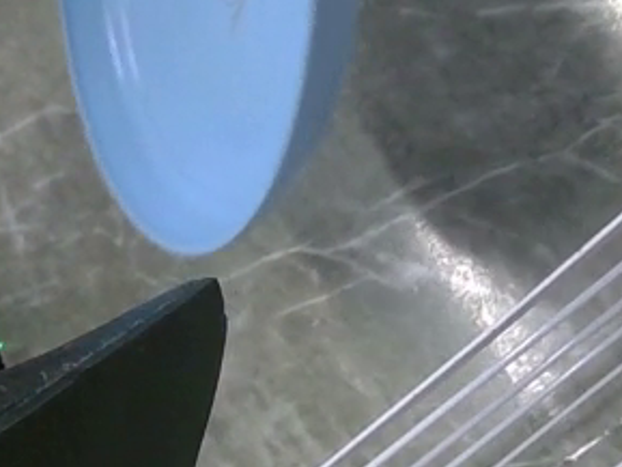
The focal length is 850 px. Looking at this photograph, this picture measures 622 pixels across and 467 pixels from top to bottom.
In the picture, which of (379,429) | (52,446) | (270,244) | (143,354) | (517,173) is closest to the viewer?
(52,446)

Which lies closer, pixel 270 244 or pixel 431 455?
pixel 431 455

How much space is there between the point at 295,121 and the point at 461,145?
205 millimetres

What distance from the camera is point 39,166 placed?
56.8 cm

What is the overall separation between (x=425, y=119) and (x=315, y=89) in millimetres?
211

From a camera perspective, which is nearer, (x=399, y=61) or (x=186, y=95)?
(x=186, y=95)

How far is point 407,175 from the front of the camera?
1.368 ft

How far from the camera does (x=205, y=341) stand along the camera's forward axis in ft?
0.481

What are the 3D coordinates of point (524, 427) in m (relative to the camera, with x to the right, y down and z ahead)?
(0.095, 0.087, 0.373)

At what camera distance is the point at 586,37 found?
1.211 ft

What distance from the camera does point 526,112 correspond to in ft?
1.259

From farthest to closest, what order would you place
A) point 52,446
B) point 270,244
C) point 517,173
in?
point 270,244, point 517,173, point 52,446

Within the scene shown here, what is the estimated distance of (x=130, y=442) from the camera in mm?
118

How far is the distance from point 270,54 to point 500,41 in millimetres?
173

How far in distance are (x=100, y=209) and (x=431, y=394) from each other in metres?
0.242

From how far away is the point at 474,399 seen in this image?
0.387 meters

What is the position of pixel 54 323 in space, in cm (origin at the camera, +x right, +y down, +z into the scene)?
(-15.0, 5.4, 54.7)

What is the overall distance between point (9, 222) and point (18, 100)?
8.0 centimetres

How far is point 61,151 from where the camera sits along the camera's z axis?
1.833 feet

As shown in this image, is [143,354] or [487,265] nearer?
[143,354]

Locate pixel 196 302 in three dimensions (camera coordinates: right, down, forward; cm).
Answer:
(-1.8, 1.1, 14.3)

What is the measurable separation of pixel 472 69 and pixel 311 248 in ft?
0.407

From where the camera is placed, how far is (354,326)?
42.7cm
